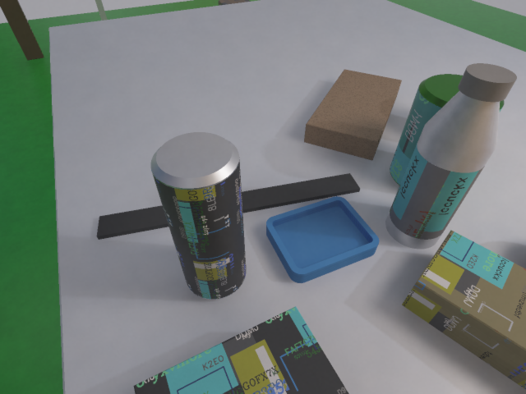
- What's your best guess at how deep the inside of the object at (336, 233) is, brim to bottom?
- approx. 0.9cm
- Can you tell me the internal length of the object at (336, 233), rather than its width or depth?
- approx. 7.8cm
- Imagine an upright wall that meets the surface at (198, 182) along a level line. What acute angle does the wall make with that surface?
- approx. 45°
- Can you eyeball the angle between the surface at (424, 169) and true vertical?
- approx. 0°
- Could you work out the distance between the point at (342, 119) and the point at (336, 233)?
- approx. 17.3cm
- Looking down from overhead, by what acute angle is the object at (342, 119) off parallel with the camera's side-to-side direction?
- approx. 65°
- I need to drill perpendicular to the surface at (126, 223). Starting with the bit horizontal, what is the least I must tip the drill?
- approx. 90°
